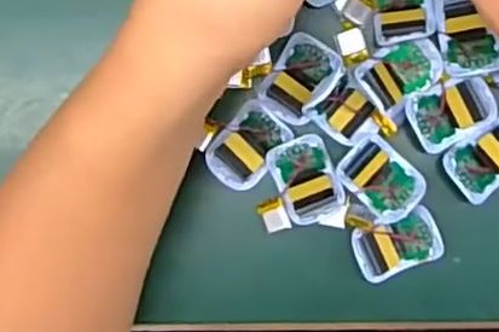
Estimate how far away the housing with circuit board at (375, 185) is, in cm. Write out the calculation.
Edge pixels: (347, 151), (414, 209)
Actual size ≈ 4.4 cm
Size in the image = √((414 − 347)² + (209 − 151)²) = 89 px
Focal length ≈ 750 px
Distance = focal length × actual size / size in the image = 750 × 4.4 / 89 = 37.1 cm
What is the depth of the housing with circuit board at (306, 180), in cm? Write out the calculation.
Edge pixels: (285, 143), (317, 222)
Actual size ≈ 4.2 cm
Size in the image = √((317 − 285)² + (222 − 143)²) = 85 px
Distance = focal length × actual size / size in the image = 750 × 4.2 / 85 = 37.1 cm
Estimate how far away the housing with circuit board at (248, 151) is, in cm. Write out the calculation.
Edge pixels: (274, 115), (218, 180)
Actual size ≈ 4.3 cm
Size in the image = √((274 − 218)² + (180 − 115)²) = 86 px
Distance = focal length × actual size / size in the image = 750 × 4.3 / 86 = 37.5 cm
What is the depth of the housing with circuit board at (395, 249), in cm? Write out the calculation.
Edge pixels: (353, 255), (435, 222)
Actual size ≈ 4.4 cm
Size in the image = √((435 − 353)² + (255 − 222)²) = 88 px
Distance = focal length × actual size / size in the image = 750 × 4.4 / 88 = 37.5 cm
